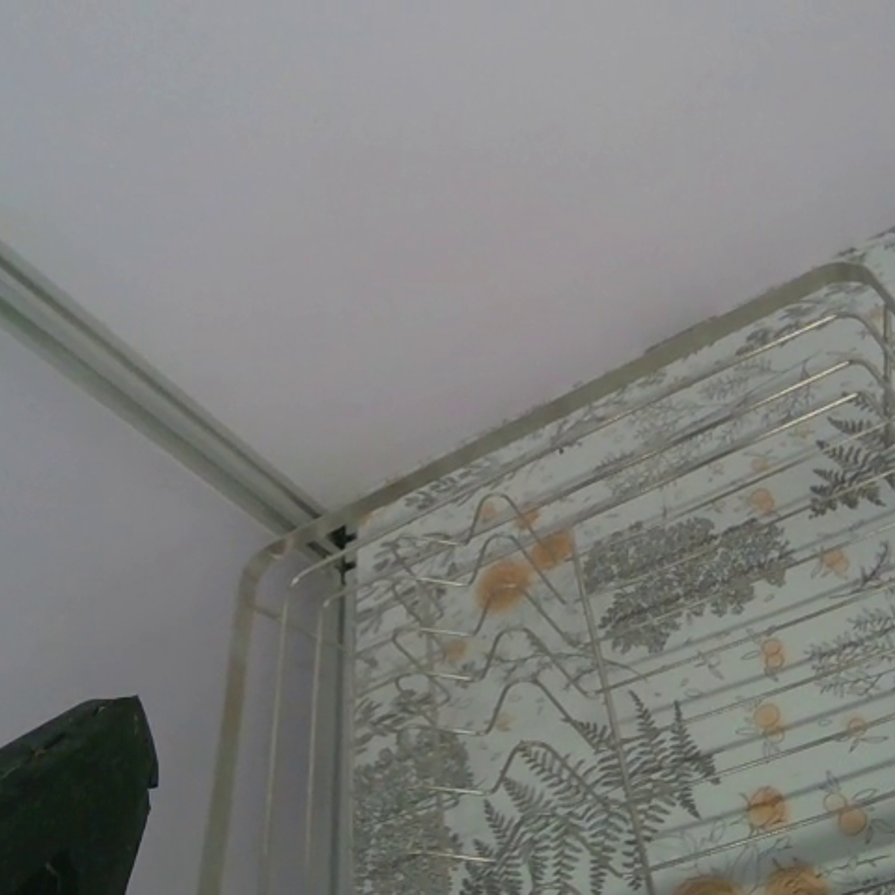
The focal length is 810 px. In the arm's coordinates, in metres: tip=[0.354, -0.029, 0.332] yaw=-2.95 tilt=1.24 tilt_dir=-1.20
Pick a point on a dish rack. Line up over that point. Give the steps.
Dish rack: at (606, 653)
Where the gripper would land: below the image
Offset right in the image ≈ -0.115 m
Offset up in the image ≈ 0.196 m
Image right, in the arm's axes = (cos(yaw), sin(yaw)) = (cos(-2.95), sin(-2.95)) = (-0.982, -0.190)
Image up, in the arm's axes = (-sin(yaw), cos(yaw)) = (0.190, -0.982)
Move = offset right × image right + offset up × image up = -0.115 × (-0.982, -0.190) + 0.196 × (0.190, -0.982) = (0.150, -0.171) m
Target = tip + move = (0.354, -0.029) + (0.150, -0.171) = (0.504, -0.200) m
Length of the move = √(0.150² + (-0.171)²) = 0.227 m
Lined up already (within 0.02 m)? 0.227 ≥ 0.02, so no
